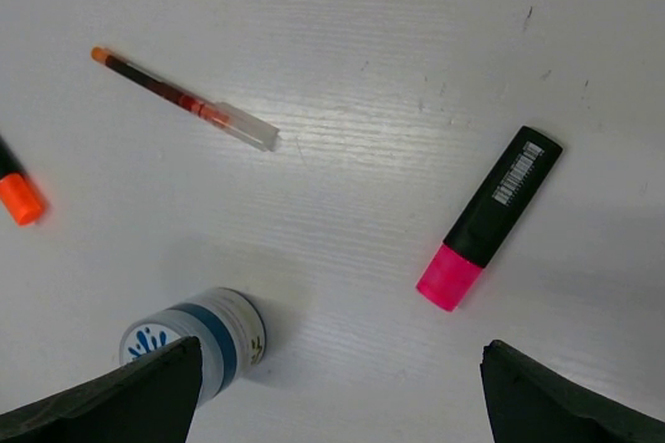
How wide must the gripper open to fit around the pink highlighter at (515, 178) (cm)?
I'd say 2.6 centimetres.
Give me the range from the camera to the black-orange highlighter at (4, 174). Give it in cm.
Estimated at 36.9 centimetres.
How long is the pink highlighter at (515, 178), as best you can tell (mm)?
Maybe 104 millimetres.
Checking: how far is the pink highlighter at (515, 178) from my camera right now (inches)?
9.8 inches from the camera.
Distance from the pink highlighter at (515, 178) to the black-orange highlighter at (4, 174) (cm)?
Roughly 37.3 centimetres.
